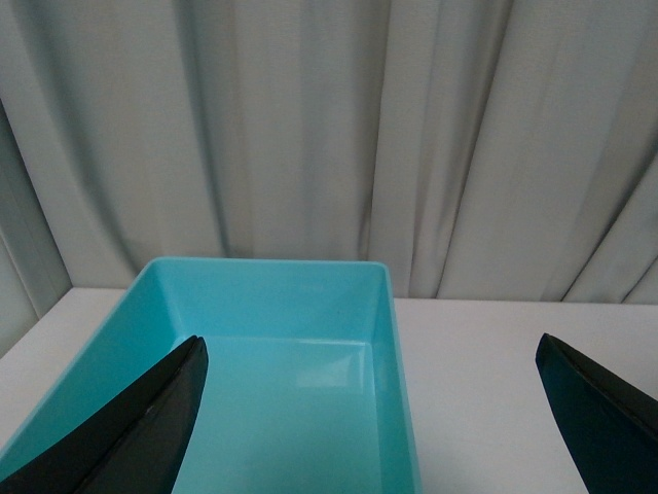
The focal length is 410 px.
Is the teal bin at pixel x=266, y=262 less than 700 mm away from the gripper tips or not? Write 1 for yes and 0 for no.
1
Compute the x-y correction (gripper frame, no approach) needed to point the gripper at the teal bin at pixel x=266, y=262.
70 mm to the left / 143 mm down
